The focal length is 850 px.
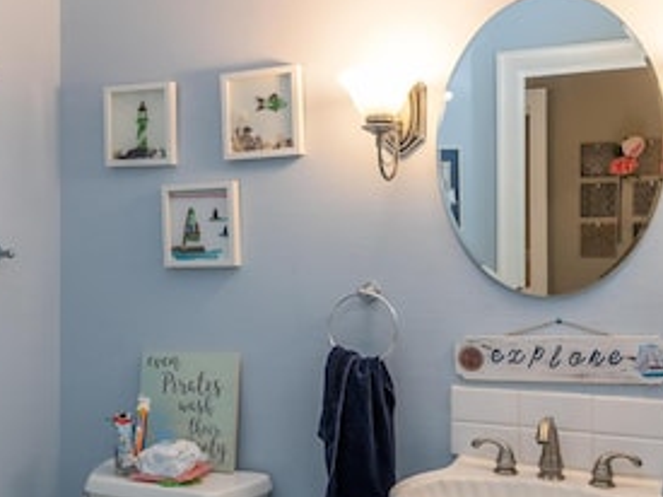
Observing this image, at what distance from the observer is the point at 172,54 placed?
92.8 inches

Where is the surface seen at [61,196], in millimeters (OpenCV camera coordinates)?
(-819, -157, 2504)

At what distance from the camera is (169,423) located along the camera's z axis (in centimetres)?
233

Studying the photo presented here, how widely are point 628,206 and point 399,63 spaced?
636mm

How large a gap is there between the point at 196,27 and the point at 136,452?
1174mm

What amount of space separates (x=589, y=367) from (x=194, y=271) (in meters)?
1.06

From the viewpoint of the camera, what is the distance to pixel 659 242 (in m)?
1.90

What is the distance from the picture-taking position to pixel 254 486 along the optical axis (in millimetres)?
2159

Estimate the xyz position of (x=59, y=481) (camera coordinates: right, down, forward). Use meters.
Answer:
(-0.82, 0.70, 2.51)

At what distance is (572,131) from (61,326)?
1.55m

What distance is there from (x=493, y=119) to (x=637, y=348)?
0.61 meters

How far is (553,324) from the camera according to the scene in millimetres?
1985

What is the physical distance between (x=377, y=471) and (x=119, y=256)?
0.98 metres

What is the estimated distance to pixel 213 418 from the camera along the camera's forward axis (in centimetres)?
228

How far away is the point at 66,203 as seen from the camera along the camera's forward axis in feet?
8.20

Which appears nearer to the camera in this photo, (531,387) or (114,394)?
(531,387)

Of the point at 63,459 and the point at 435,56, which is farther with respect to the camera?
the point at 63,459

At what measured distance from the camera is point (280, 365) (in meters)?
2.24

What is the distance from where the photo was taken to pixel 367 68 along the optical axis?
204 centimetres

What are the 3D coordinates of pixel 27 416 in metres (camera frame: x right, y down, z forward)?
(-0.88, 0.48, 2.39)

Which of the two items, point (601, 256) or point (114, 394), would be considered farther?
point (114, 394)
